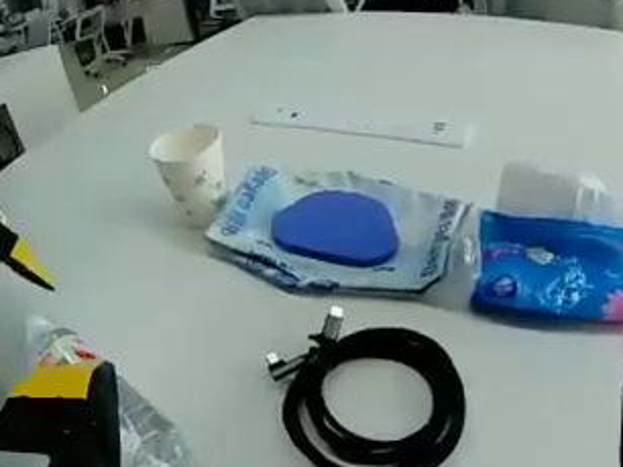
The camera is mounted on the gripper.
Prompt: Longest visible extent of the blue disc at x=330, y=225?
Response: 0.112 m

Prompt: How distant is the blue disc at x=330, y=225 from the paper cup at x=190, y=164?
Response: 0.139 m

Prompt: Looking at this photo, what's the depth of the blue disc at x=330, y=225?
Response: 0.375 m

